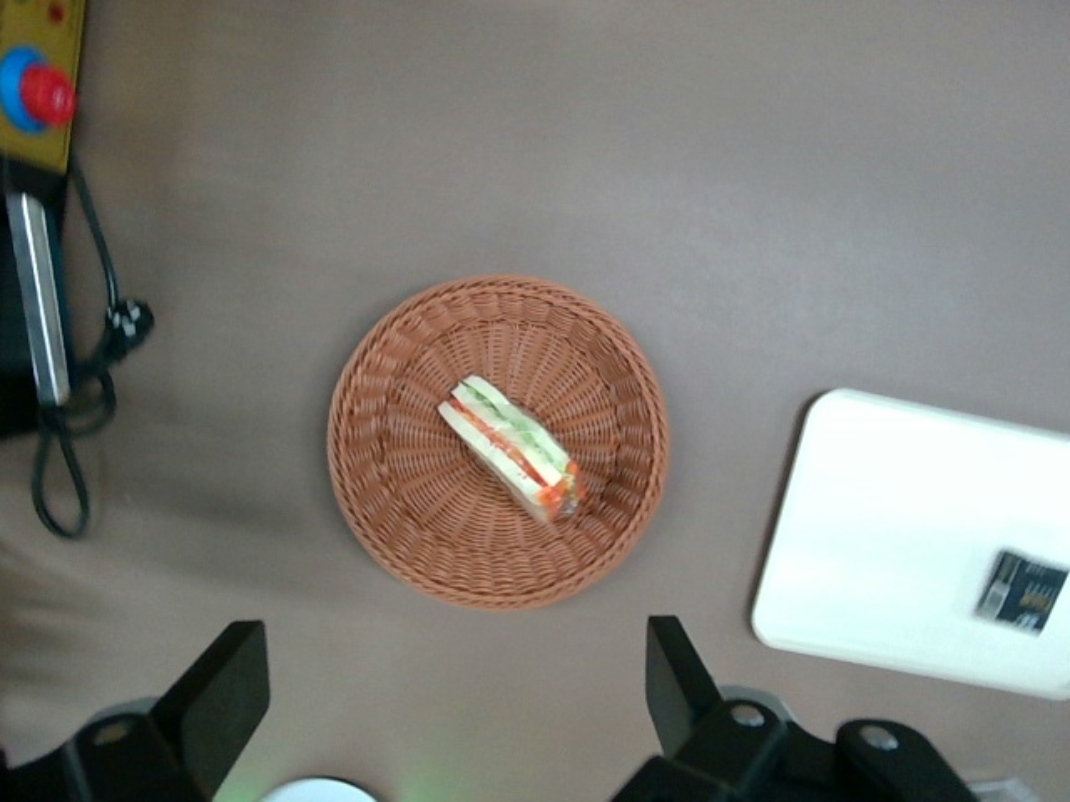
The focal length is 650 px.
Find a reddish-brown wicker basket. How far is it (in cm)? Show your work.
Position in the image: (425, 508)
Opposite edges: (328, 442), (667, 442)
Size in pixels = 667 - 328 = 339 px
Physical size ≈ 29.2 cm
Distance from the camera = focal length · physical size / size in pixels = 650 · 29.2 / 339 = 56.0 cm
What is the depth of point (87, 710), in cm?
62.7
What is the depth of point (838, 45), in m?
0.578
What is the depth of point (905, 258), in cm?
60.9
